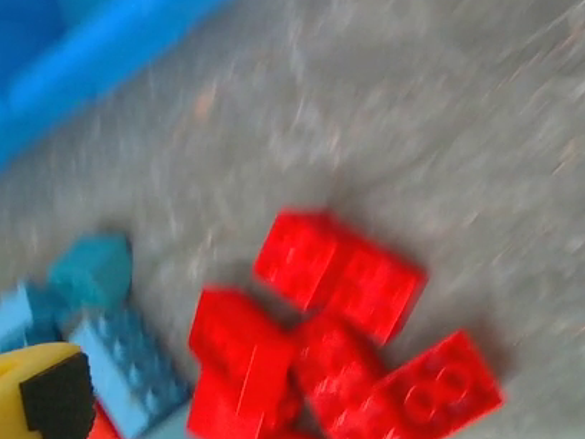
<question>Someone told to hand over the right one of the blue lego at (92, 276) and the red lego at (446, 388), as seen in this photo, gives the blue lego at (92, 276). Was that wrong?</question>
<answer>yes</answer>
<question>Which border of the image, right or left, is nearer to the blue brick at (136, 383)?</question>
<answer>left</answer>
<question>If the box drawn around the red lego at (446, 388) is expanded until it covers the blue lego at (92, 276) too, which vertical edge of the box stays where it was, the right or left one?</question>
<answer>right</answer>
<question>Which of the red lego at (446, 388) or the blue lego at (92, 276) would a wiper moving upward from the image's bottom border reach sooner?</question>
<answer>the red lego</answer>
